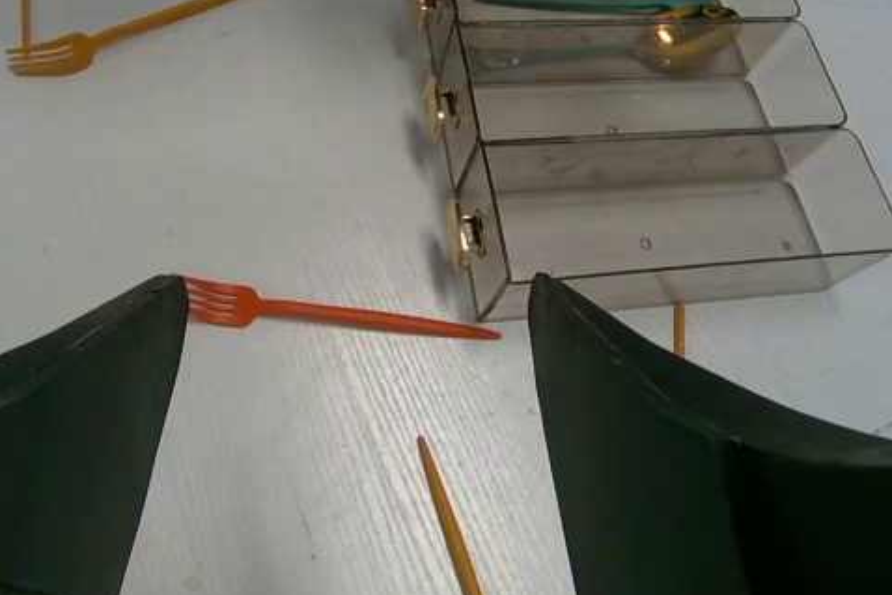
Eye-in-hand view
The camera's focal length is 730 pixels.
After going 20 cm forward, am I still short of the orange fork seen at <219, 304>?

nope

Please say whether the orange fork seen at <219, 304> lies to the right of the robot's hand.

nope

